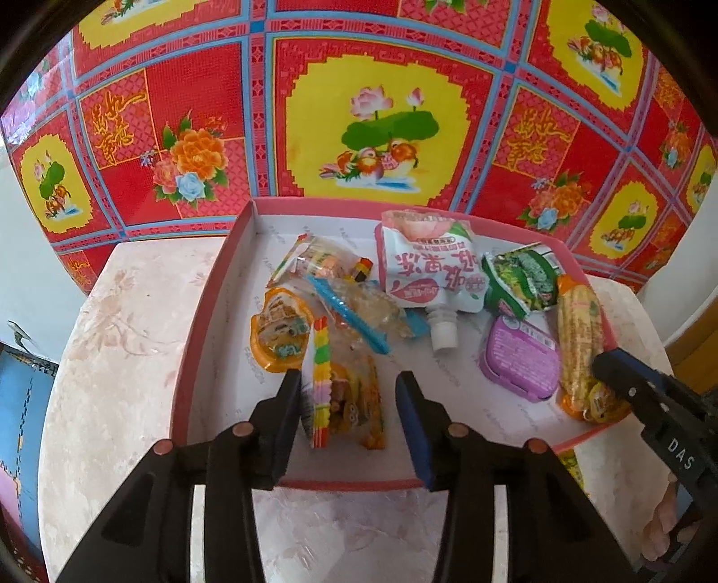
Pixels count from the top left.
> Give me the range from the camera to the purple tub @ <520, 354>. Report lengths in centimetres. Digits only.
13.8
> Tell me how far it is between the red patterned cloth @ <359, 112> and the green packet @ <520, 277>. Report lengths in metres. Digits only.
0.139
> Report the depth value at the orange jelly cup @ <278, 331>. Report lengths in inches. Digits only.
5.3
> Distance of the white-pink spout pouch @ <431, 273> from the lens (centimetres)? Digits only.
15.4
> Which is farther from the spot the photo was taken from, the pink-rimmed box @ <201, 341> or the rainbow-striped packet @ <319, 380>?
pink-rimmed box
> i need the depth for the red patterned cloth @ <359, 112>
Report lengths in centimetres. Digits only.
13.3
